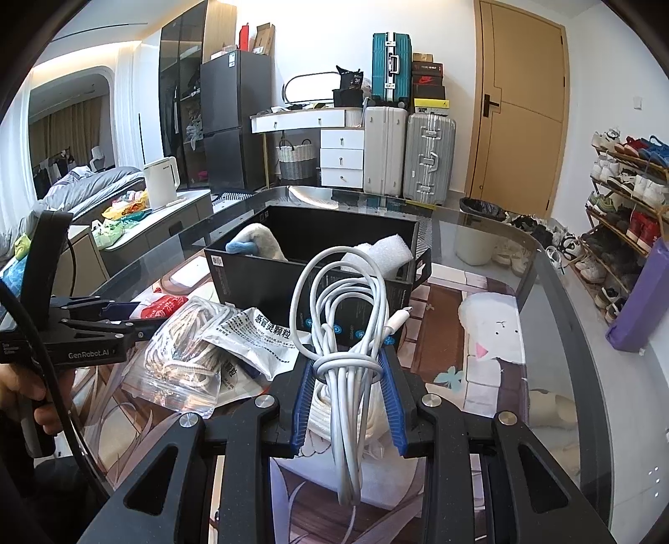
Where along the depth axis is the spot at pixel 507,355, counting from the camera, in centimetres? 20.3 centimetres
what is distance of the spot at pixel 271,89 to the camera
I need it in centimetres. 186.5 centimetres
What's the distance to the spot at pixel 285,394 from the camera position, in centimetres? 8.5 centimetres
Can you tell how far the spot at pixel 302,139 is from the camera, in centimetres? 213.3 centimetres
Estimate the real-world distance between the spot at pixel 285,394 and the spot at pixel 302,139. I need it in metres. 2.556 metres
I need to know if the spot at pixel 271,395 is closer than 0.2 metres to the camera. yes
